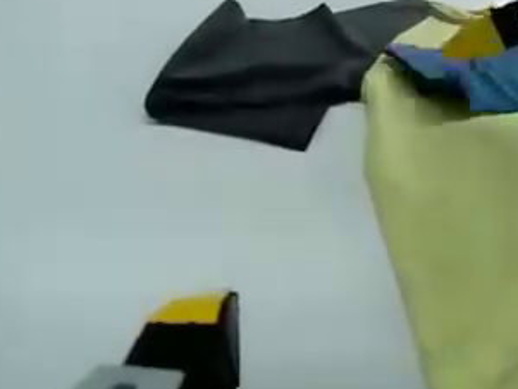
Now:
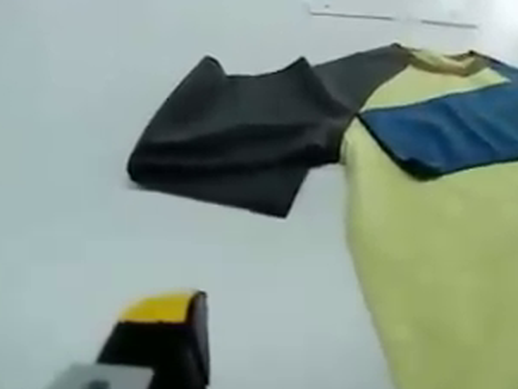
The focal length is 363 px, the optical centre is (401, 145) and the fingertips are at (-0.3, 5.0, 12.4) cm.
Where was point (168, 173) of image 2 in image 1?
[186, 108]
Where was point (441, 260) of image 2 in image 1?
[459, 200]
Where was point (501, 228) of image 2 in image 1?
out of view
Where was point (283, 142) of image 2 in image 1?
[303, 80]
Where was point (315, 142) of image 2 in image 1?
[336, 81]
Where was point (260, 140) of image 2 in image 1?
[281, 78]
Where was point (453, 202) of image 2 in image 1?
[471, 146]
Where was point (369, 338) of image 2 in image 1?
[386, 275]
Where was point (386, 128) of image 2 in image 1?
[407, 70]
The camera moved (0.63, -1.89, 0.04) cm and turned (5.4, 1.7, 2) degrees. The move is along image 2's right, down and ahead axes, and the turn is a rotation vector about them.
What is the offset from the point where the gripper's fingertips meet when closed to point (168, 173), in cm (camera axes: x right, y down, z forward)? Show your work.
Same point in image 1: (186, 108)
Lens distortion: too large to triangulate
Depth ≈ 21.9 cm
Right of the camera ≈ -16.6 cm
Down from the camera ≈ 2.0 cm
From the fingertips = (right, down, depth) − fingertips = (-16.6, 2.0, 21.9) − (-0.3, 5.0, 12.4) = (-16.3, -3.0, 9.5) cm
Between the fingers? no
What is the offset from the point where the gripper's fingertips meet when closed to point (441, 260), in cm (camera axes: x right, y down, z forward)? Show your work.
Same point in image 1: (459, 200)
Lens distortion: too large to triangulate
Depth ≈ 22.6 cm
Right of the camera ≈ 2.6 cm
Down from the camera ≈ 7.5 cm
From the fingertips = (right, down, depth) − fingertips = (2.6, 7.5, 22.6) − (-0.3, 5.0, 12.4) = (2.9, 2.5, 10.2) cm
Between the fingers? no
